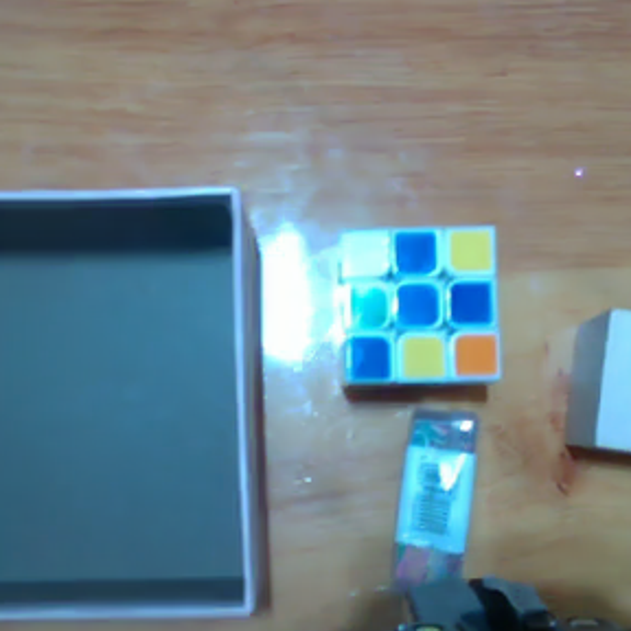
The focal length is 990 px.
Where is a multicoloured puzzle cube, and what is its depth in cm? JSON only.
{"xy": [419, 288], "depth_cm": 34.8}
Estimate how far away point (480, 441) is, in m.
0.402
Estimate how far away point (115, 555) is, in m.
0.400
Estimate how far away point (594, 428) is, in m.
0.356
